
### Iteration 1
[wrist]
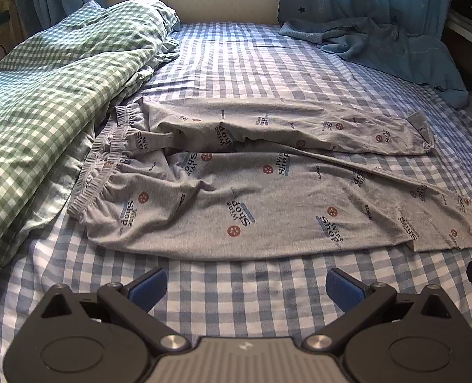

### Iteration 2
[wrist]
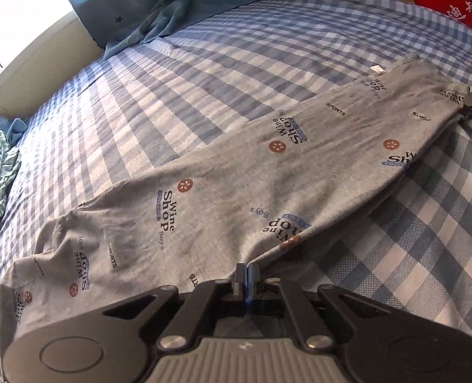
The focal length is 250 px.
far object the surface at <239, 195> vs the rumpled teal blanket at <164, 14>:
rumpled teal blanket at <164, 14>
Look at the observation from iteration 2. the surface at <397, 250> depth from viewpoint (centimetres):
16
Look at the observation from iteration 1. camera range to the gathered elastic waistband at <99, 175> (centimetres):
35
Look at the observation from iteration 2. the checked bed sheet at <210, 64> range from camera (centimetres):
41
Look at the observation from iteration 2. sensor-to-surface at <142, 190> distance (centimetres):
25
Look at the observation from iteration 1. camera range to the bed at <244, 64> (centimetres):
64
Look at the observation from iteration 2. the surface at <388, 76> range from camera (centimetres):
25
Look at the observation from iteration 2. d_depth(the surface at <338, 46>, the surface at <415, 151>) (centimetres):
16
